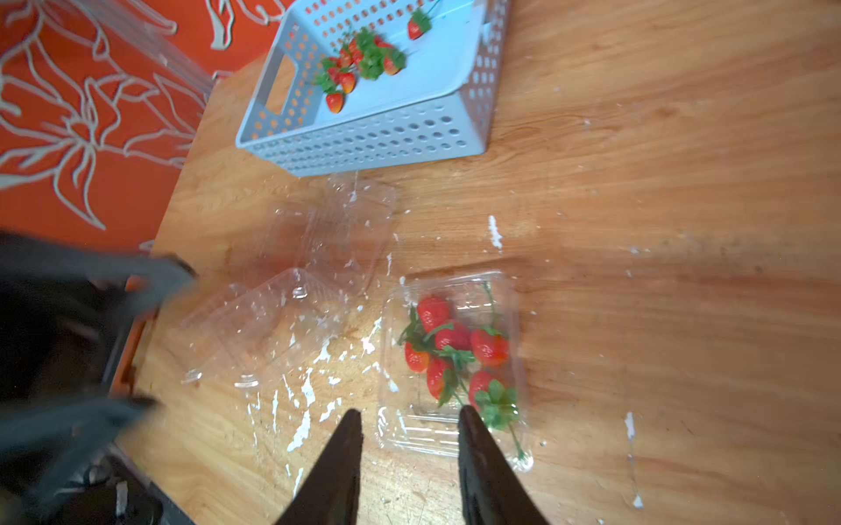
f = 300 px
Sideways and up-down adjustment to point the claw at the light blue perforated basket near (364, 149)?
Left: 2.0 inches; up: 1.8 inches.
How far does the arm still need to advance before the fingertips are even with the light blue perforated basket near (364, 149)?
9.4 inches.
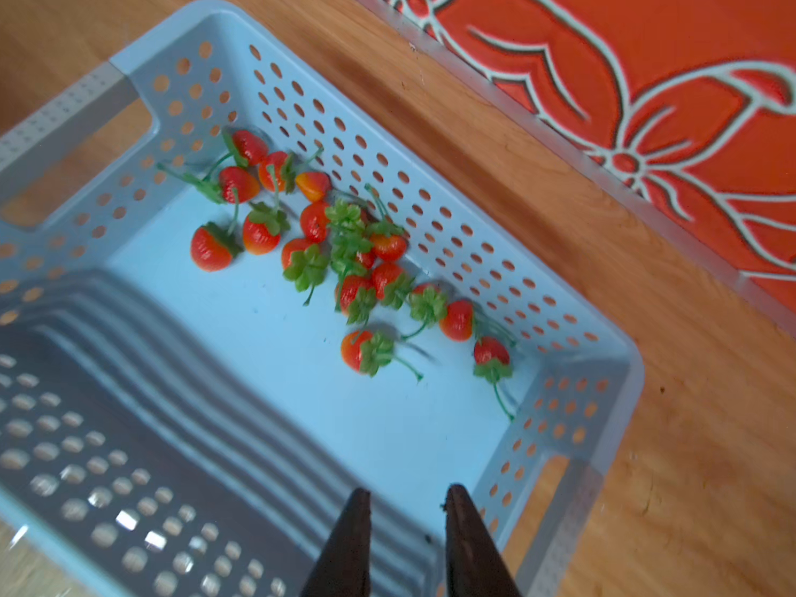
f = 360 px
Sideways and up-down adjustment to point the claw at the strawberries near (346, 249)?
Left: 1.7 inches; up: 0.4 inches.
How far does the arm still need to advance before the fingertips are even with the light blue basket near (629, 363)?
4.0 inches.
